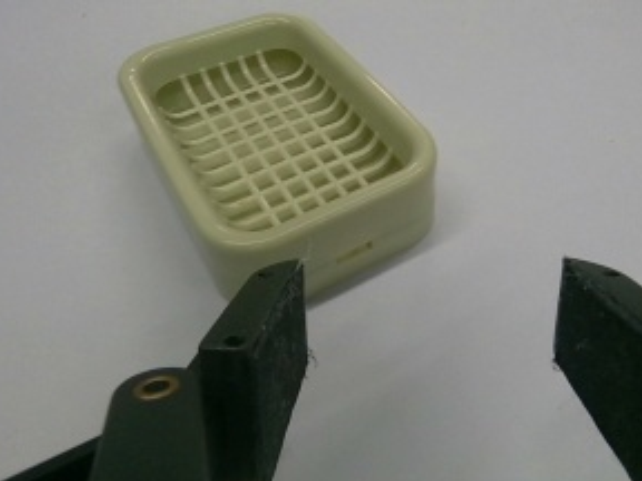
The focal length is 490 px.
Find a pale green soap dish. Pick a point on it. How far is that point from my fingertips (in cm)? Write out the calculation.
Where the fingertips would meet: pixel (422, 299), depth ≈ 11.4 cm
Pale green soap dish: pixel (297, 156), depth ≈ 18.3 cm
Ahead = object depth − fingertip depth = 18.3 − 11.4 = 6.9 cm
Right of the fingertips ≈ -4.1 cm
Down from the fingertips ≈ -4.9 cm
Straight-line distance = √(ahead² + right² + down²) = √(6.9² + (-4.1)² + (-4.9)²) = 9.4 cm
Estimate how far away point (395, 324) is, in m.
0.16
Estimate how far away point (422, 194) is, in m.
0.16
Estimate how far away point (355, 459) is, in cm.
13.7
